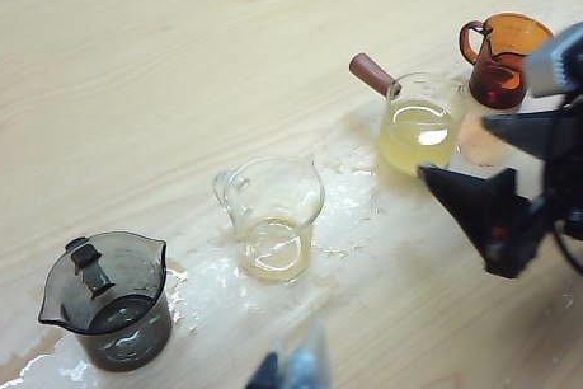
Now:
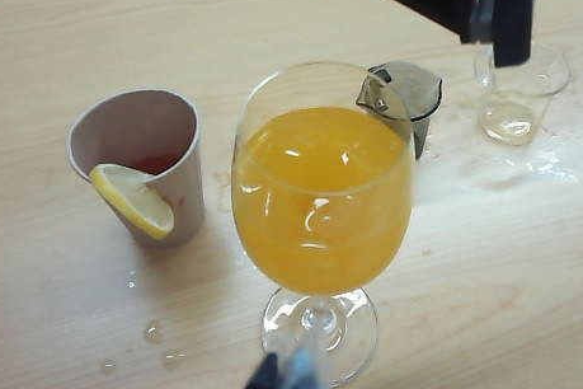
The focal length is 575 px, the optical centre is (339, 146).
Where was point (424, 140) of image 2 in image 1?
[169, 318]
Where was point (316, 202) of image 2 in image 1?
out of view
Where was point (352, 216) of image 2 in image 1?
out of view
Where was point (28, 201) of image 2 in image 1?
out of view
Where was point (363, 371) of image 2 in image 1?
out of view
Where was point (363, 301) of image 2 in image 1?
out of view
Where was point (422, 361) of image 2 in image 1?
out of view
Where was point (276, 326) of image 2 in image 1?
out of view
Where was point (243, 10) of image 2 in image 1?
out of view
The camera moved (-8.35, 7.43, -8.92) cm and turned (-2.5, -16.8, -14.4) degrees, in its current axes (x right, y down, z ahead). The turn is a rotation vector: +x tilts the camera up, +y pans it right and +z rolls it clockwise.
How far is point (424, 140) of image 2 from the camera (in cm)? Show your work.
In image 1: (169, 318)
Lens distortion: small
Without the rotation = (169, 318) rotated by (2.5, 16.8, 14.4) degrees = (310, 259)
Parallax in y = 259 - 140 = 119 px
Pixels from centre = 259 - 146 = 113 px
Depth = (focal length · move down - pixels from centre · move ahead) / parallax = (575 · 7.43 - 113 · (-8.92)) / 119 = (4272.25 - (-1007.96)) / 119 = 5280.21 / 119 = 44.4 cm
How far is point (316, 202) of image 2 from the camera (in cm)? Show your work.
In image 1: out of view, so can't triangulate
Depth ≈ 20.6 cm
